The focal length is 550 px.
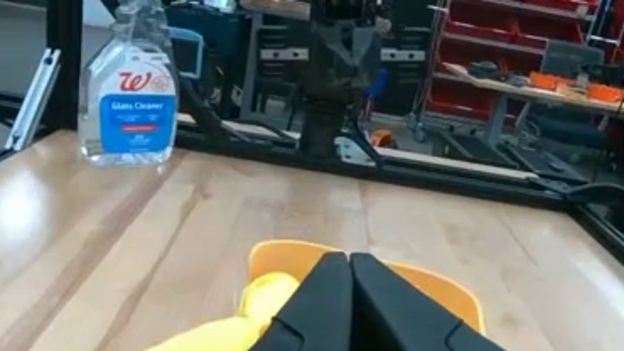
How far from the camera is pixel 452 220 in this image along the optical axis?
26.01 inches

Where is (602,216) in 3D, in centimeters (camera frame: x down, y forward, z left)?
(5.6, 73.8, -39.1)

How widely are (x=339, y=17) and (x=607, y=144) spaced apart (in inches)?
139.27

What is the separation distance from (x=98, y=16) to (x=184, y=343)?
58.7 cm

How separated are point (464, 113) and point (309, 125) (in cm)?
296.2

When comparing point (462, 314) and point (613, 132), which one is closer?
point (462, 314)

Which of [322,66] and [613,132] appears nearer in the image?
[322,66]

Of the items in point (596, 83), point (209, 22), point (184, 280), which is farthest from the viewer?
point (596, 83)

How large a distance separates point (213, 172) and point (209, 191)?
64 millimetres

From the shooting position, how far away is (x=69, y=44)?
702mm

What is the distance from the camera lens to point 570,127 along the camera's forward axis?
139.41 inches

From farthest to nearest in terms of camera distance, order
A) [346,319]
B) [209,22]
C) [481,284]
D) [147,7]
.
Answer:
[209,22]
[147,7]
[481,284]
[346,319]

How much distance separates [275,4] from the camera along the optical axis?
259.1 centimetres

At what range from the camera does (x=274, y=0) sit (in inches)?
102.36

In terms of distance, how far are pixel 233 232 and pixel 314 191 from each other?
6.54 inches

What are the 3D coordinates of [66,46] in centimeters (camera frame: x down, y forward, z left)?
(-16.8, 70.2, 32.0)

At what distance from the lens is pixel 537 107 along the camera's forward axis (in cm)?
351.2

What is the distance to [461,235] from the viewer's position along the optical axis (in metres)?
0.621

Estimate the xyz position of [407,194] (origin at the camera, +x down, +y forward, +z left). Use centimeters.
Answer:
(2.5, 71.8, -12.4)

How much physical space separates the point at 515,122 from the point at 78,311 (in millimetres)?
3499

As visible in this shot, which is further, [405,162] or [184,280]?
[405,162]

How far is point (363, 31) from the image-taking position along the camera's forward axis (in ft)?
1.851

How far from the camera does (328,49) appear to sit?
559mm
